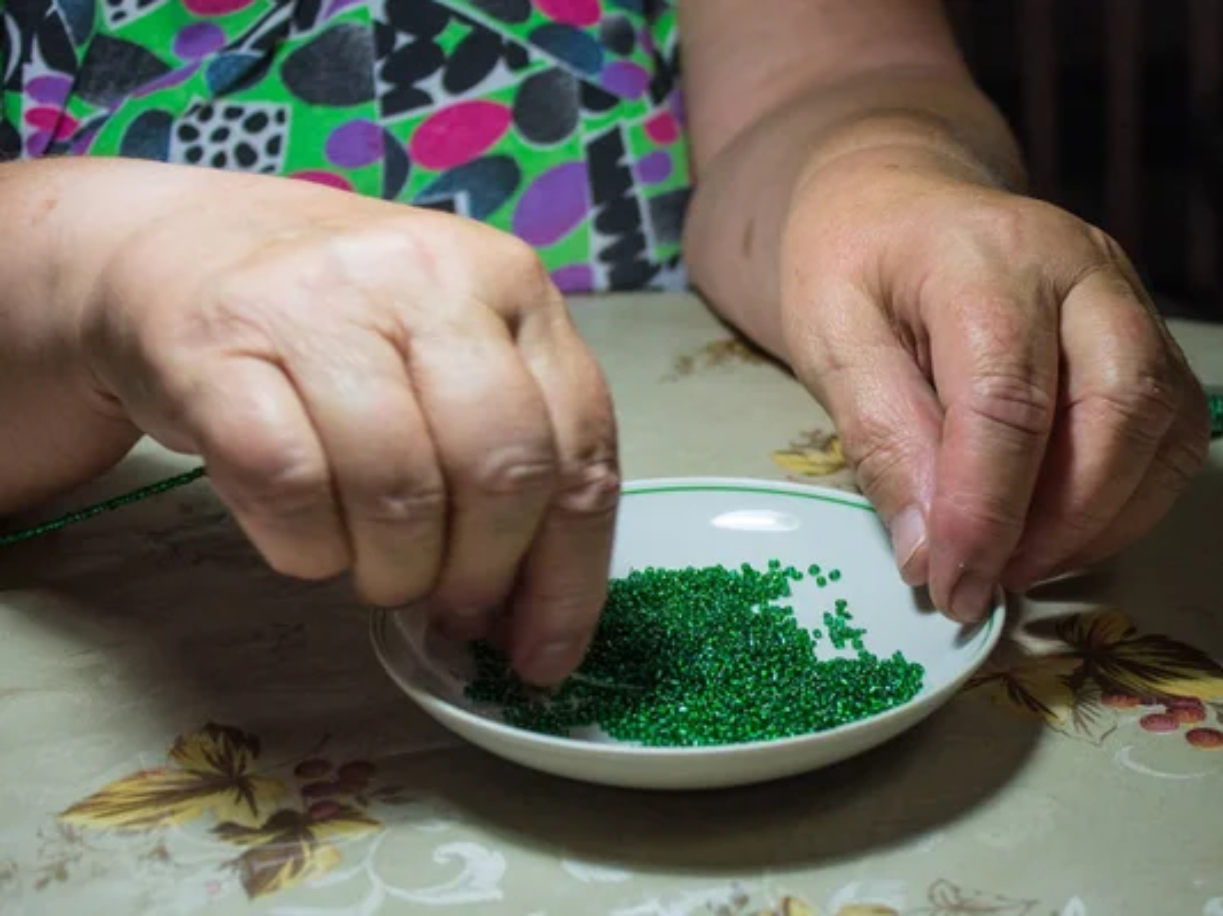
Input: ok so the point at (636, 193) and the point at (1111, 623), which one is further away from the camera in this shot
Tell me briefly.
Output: Looks like the point at (636, 193).
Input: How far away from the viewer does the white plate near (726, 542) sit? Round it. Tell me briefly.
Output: Approximately 23 inches.
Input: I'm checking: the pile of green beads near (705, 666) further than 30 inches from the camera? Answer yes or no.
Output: No
